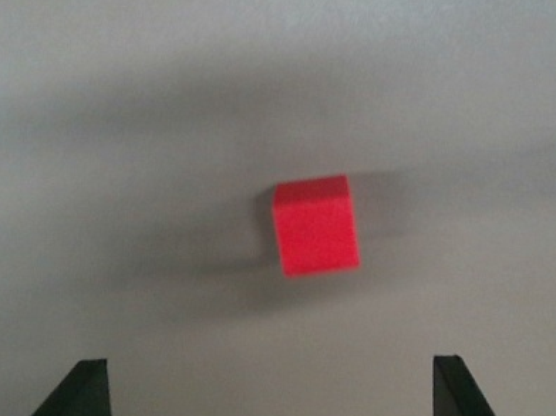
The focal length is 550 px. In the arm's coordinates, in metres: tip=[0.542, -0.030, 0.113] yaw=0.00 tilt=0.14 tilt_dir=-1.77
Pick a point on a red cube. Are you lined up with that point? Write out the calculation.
Red cube: at (312, 210)
Where the gripper would land: (287, 249)
Error right in the picture ≈ 0.011 m
Error up in the picture ≈ 0.018 m
Picture right, in the arm's axes = (cos(yaw), sin(yaw)) = (cos(0.00), sin(0.00)) = (1.000, 0.000)
Picture up, in the arm's axes = (-sin(yaw), cos(yaw)) = (0.000, 1.000)
Move = error right × picture right + error up × picture up = 0.011 × (1.000, 0.000) + 0.018 × (0.000, 1.000) = (0.011, 0.018) m
New position = tip + move = (0.542, -0.030) + (0.011, 0.018) = (0.553, -0.012) m
Length of the move = √(0.011² + 0.018²) = 0.021 m
Lined up (within 0.02 m)? 0.021 ≥ 0.02, so no
